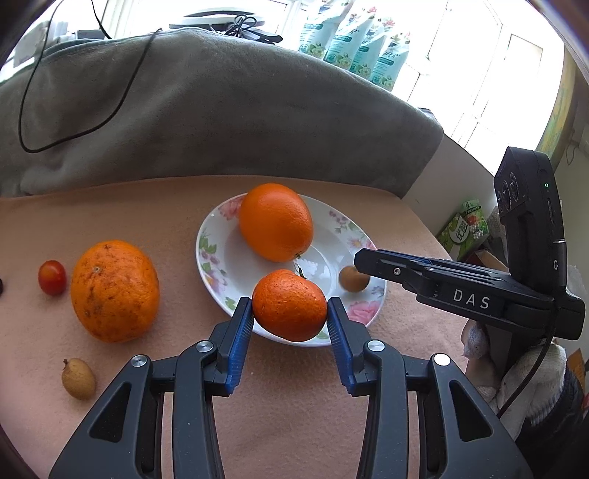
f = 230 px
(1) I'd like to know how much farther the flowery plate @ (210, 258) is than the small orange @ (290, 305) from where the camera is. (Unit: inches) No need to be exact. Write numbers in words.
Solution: Three inches
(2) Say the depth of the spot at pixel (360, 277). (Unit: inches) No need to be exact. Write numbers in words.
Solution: Seven inches
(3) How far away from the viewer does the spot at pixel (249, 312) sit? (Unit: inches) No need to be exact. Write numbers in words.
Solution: Four inches
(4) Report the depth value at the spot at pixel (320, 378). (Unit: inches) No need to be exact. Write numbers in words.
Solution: Six inches
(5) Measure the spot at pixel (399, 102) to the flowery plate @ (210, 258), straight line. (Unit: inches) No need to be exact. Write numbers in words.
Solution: Fourteen inches
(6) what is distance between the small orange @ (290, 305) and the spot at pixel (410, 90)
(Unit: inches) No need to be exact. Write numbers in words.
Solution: Sixty inches
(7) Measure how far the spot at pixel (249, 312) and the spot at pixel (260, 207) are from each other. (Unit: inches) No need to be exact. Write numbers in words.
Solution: Four inches
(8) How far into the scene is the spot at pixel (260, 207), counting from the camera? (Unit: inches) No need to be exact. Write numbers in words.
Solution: Seven inches
